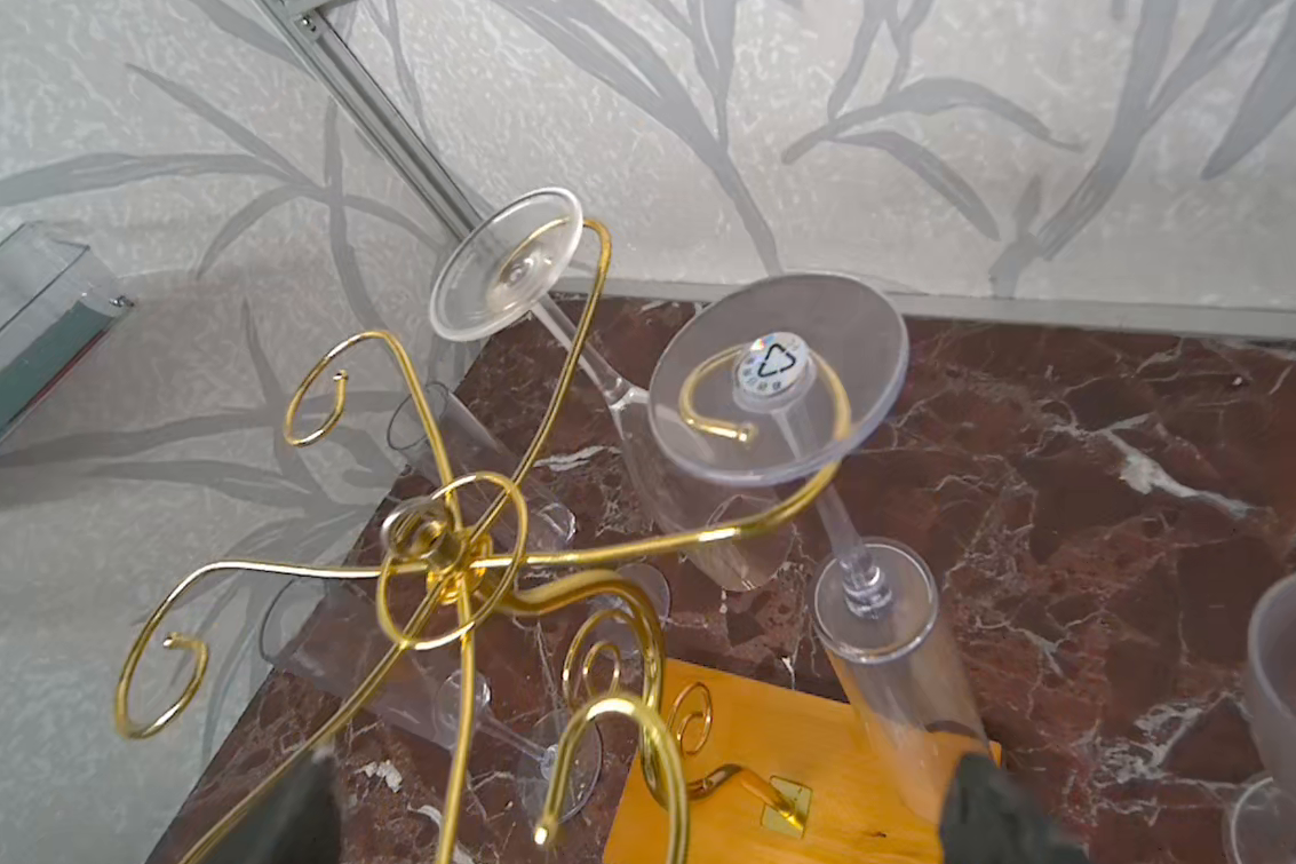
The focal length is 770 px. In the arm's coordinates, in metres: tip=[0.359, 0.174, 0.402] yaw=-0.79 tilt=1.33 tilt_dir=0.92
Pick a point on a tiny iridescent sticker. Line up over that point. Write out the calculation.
Tiny iridescent sticker: pixel (777, 359)
Spot straight below the gripper: below the picture
Error right in the picture: about 0.016 m
Error up in the picture: about 0.115 m
Picture right, in the arm's axes = (cos(yaw), sin(yaw)) = (cos(-0.79), sin(-0.79)) = (0.704, -0.710)
Picture up, in the arm's axes = (-sin(yaw), cos(yaw)) = (0.710, 0.704)
Move = error right * picture right + error up * picture up = 0.016 * (0.704, -0.710) + 0.115 * (0.710, 0.704) = (0.093, 0.070) m
Goal = tip + move = (0.359, 0.174) + (0.093, 0.070) = (0.452, 0.244) m
Length of the move = sqrt(0.093^2 + 0.070^2) = 0.116 m
Lined up to begin with (within 0.02 m)? 0.116 >= 0.02, so no
